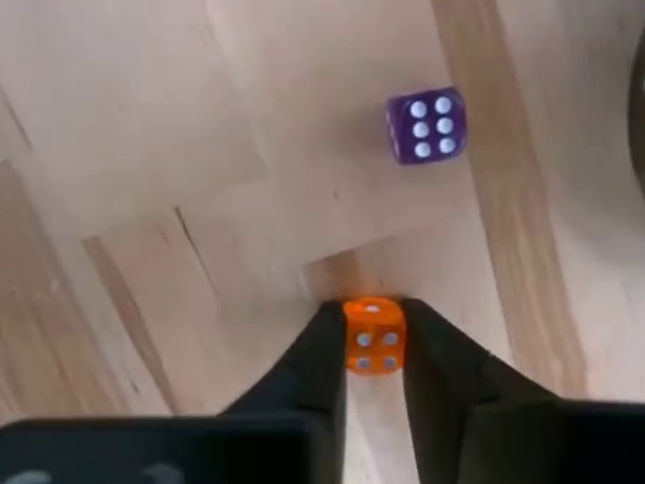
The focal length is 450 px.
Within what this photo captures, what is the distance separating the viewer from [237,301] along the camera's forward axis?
0.112 meters

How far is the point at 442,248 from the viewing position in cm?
11.1

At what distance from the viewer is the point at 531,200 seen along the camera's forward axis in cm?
10.8

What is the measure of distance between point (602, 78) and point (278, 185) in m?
0.077

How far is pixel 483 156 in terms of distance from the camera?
0.343ft

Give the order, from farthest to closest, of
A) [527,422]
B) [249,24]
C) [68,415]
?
[68,415] > [249,24] > [527,422]

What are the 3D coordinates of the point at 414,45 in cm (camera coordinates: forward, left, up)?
(9.7, -2.0, 4.3)

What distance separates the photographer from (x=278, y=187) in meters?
0.105

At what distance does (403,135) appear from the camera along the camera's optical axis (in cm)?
9.5

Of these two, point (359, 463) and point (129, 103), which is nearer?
point (129, 103)

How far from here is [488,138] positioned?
0.104 meters

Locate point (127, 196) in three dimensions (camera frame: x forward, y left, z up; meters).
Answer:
(0.104, 0.045, 0.010)

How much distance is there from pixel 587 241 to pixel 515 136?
0.034m

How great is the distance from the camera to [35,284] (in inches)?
4.29

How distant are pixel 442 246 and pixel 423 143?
0.028 meters

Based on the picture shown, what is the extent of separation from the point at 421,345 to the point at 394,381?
0.046 meters

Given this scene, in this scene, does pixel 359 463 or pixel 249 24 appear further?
pixel 359 463

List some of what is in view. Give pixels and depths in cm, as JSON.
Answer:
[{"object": "orange die", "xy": [373, 335], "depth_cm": 10.2}, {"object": "purple die", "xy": [424, 125], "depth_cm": 9.3}]
